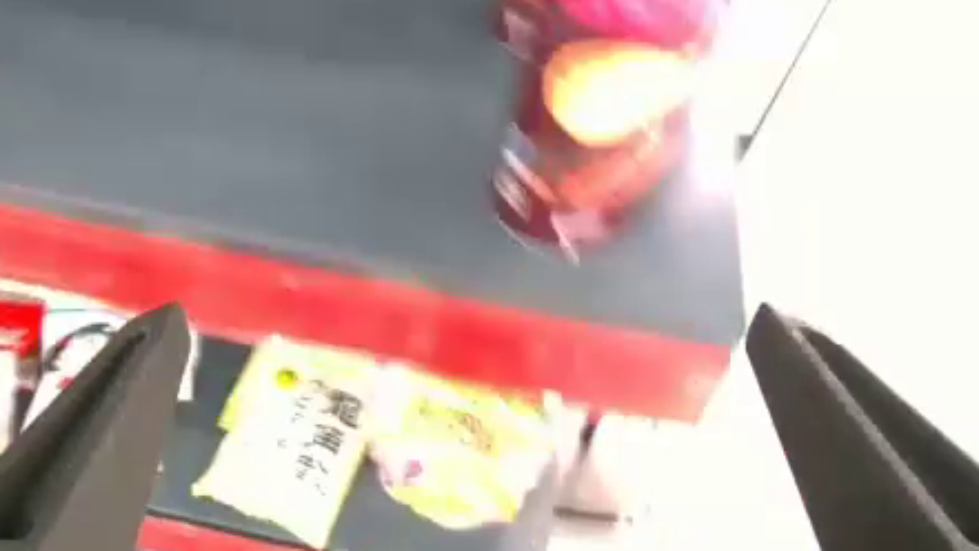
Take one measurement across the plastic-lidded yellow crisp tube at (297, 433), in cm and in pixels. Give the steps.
Physical span ≈ 14.9 cm
Endpoints: (226, 403), (361, 461)
Span in the image = √((361 - 226)² + (461 - 403)²) = 147 px
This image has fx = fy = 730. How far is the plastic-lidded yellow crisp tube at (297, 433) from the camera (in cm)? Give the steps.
Distance from the camera = focal length × physical span / span in the image = 730 × 14.9 / 147 = 74.0 cm
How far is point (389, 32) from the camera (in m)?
0.413
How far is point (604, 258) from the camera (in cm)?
31.8
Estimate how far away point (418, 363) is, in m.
0.323
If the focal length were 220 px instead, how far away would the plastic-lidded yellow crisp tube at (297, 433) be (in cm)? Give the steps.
Distance from the camera = focal length × physical span / span in the image = 220 × 14.9 / 147 = 22.3 cm
